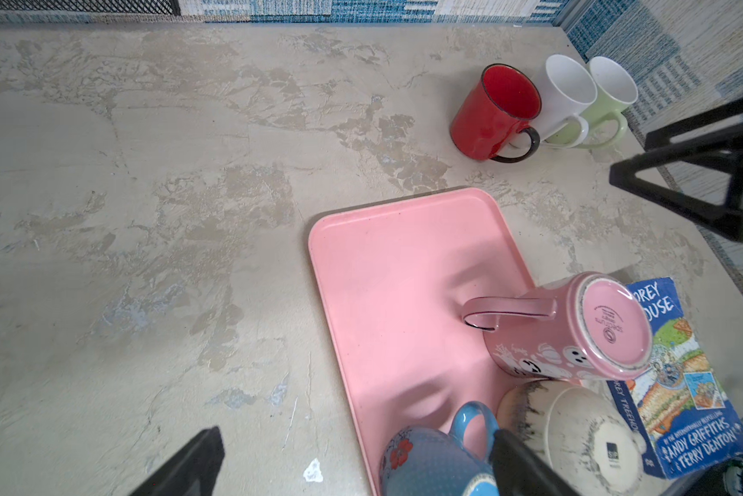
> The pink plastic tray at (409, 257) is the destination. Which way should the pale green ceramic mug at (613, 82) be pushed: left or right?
Left.
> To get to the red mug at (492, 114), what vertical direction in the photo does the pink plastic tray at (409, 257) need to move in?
Up.
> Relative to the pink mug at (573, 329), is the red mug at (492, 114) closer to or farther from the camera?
Farther.
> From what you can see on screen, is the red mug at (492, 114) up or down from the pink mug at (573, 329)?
Up.
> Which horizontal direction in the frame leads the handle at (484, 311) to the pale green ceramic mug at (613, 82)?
Right.
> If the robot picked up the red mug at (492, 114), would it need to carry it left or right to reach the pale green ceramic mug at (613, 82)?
Right.
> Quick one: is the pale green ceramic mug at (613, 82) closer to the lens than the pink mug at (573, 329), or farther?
Farther.
